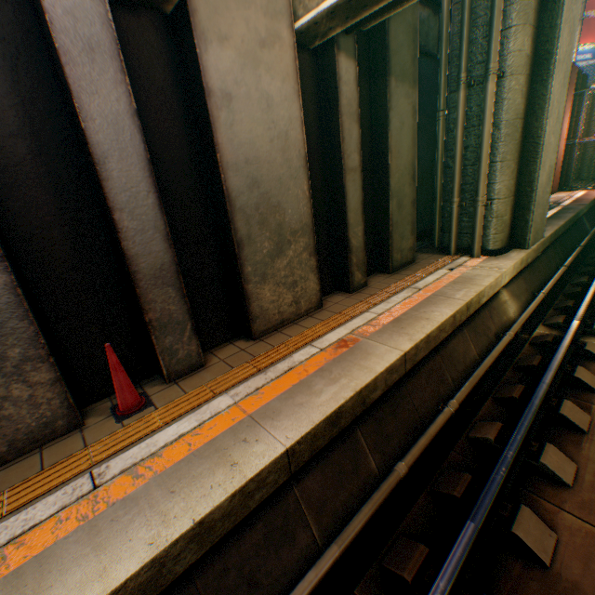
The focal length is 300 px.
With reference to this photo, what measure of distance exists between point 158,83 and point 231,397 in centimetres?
373

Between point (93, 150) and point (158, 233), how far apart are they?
3.13 ft

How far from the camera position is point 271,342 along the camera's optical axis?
4.50m

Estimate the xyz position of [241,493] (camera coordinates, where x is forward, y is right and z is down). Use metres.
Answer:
(2.40, -0.45, 1.58)

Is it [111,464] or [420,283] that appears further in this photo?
[420,283]

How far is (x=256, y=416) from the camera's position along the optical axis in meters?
3.09

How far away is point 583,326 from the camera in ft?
19.4

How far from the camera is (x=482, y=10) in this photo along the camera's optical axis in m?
5.98

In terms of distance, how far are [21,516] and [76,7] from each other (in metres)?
4.29

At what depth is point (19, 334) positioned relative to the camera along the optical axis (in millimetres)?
2773

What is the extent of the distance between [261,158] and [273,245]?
4.00 ft

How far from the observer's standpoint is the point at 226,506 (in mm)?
2320

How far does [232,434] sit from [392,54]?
6.83 meters

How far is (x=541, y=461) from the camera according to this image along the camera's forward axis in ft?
11.0

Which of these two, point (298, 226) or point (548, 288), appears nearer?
point (298, 226)

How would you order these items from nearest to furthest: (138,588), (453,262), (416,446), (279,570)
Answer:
(138,588)
(279,570)
(416,446)
(453,262)

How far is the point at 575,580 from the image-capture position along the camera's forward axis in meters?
2.52

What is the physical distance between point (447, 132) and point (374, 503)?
7.85 metres

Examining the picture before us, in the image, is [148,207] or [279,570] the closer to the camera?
[279,570]

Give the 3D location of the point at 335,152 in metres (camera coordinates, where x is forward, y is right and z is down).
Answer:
(5.20, 0.66, -2.54)

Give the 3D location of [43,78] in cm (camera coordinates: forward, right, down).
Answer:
(282, -241, -208)

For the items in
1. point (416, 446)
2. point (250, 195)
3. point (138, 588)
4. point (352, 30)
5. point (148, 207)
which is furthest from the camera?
point (352, 30)

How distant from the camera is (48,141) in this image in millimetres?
2928
